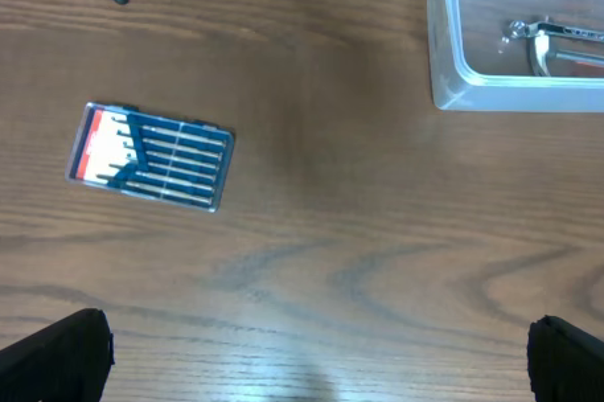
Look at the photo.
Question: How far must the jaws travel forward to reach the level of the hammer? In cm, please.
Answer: 33.9 centimeters

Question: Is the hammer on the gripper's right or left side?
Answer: Right

